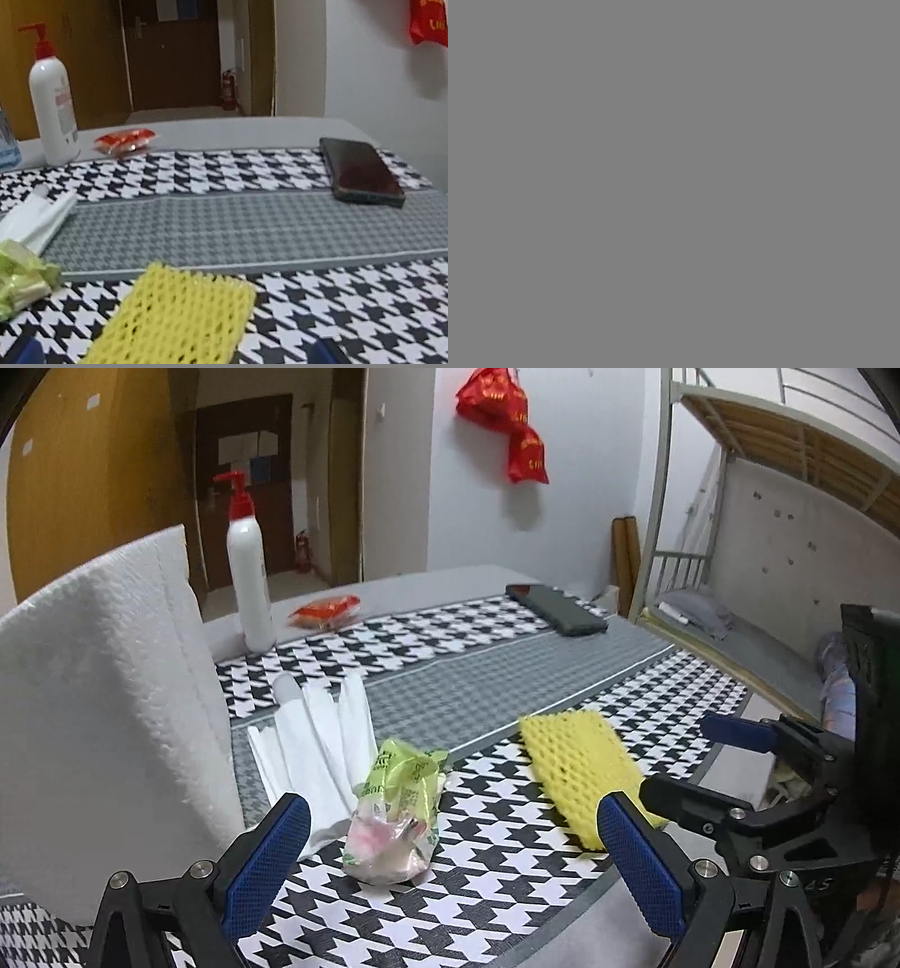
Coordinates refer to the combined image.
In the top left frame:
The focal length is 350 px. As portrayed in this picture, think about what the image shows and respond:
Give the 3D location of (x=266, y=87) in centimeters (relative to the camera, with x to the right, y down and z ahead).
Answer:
(36.9, -80.5, 283.1)

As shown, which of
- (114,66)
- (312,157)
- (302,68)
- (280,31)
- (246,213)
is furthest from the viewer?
(114,66)

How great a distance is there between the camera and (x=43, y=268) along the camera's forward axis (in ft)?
0.655

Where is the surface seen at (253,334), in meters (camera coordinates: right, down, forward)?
(0.018, 0.085, 0.180)

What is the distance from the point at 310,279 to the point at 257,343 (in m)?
0.067

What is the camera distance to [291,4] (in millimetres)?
1588

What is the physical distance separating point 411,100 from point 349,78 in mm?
334

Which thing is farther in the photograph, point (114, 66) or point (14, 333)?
point (114, 66)

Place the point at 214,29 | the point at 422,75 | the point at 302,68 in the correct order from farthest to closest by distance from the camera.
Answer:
the point at 214,29
the point at 302,68
the point at 422,75

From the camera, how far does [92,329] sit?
17.9 cm

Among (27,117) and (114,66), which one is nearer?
(27,117)

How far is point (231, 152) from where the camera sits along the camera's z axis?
1.447 feet

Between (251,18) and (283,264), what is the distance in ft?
9.056

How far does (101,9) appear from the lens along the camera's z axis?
265.7 centimetres

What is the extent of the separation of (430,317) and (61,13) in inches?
86.75

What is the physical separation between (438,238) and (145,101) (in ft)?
12.763

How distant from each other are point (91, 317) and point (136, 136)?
0.295m

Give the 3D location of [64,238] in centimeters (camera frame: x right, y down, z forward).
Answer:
(-13.5, 4.5, 26.8)

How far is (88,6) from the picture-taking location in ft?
7.377

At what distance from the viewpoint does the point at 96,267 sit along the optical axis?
234 millimetres

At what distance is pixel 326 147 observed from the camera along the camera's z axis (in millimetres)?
425

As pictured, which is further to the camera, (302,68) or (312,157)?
(302,68)

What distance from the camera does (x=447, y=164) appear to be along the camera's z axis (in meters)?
1.500
